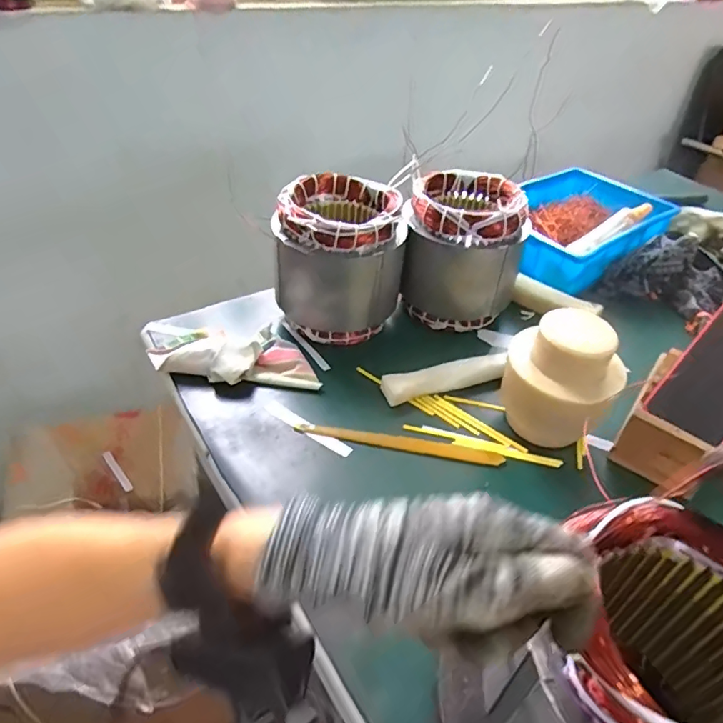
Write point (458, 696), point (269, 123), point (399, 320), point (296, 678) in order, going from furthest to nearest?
1. point (269, 123)
2. point (399, 320)
3. point (458, 696)
4. point (296, 678)

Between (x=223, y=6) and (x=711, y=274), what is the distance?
88.7 cm

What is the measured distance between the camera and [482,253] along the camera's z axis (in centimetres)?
61.9

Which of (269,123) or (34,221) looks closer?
(34,221)

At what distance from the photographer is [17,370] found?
147.2cm

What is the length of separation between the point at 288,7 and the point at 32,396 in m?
1.202

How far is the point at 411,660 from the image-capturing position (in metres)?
0.370

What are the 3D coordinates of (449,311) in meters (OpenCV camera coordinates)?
(0.111, -0.063, 0.668)

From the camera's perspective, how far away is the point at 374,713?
362 millimetres

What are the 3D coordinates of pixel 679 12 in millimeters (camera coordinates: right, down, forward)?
(821, -900, 1366)

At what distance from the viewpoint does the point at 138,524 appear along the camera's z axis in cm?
26.6

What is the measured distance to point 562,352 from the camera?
49.9 cm

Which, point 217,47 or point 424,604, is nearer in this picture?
point 424,604

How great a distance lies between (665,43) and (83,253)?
1.594 meters

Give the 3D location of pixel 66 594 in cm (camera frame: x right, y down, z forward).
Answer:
(-14.3, 11.3, 25.6)

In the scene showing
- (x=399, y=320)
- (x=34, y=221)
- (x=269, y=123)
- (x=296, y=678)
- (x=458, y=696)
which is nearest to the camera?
(x=296, y=678)

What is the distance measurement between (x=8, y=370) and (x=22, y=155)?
61.4 centimetres

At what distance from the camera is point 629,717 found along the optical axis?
23.4cm

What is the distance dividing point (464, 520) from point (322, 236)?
40.4cm

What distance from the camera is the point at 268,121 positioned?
140.5 cm

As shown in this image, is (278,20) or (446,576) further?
(278,20)

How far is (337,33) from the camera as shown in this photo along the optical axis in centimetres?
111.8

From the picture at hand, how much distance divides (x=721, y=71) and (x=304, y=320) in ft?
5.122
